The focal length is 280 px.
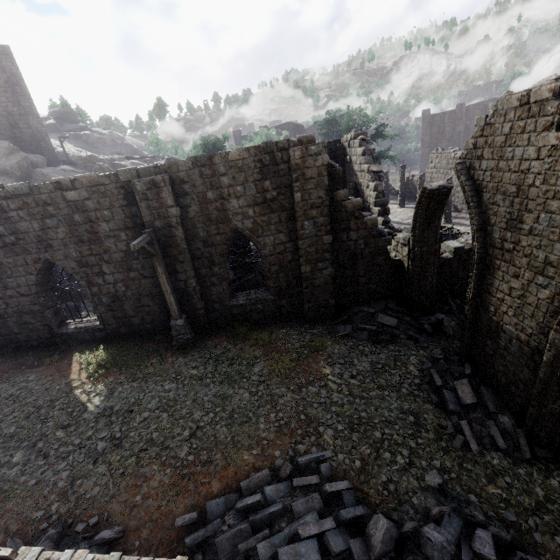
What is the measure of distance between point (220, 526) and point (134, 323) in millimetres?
8866

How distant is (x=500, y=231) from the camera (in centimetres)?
680

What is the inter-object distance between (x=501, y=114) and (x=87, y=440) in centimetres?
1315

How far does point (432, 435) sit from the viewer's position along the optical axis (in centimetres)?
721

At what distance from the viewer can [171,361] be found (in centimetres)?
1059

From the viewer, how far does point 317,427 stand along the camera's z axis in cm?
762

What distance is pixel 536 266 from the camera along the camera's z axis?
5.96m

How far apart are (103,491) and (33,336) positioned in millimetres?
9060

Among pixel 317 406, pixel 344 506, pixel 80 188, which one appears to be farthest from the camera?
pixel 80 188

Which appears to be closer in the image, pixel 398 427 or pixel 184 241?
pixel 398 427

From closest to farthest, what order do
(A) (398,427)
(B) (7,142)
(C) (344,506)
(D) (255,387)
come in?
(C) (344,506), (A) (398,427), (D) (255,387), (B) (7,142)

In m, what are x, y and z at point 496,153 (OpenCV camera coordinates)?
(5.06, -2.96, 6.55)

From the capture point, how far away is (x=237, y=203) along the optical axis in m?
10.5

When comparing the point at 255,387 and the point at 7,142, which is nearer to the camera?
the point at 255,387

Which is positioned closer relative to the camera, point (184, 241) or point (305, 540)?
point (305, 540)

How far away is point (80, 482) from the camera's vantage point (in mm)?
6680

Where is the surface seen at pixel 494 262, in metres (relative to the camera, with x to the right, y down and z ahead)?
(5.47, -0.46, 7.12)

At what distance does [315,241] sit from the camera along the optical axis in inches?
432

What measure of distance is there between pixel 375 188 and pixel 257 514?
47.3ft

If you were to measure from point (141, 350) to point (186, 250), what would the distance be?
456cm

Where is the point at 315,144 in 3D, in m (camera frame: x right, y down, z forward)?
(1.22, -4.64, 9.61)

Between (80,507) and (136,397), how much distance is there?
10.2 feet

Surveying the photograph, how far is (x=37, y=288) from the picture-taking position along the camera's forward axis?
11.3 metres
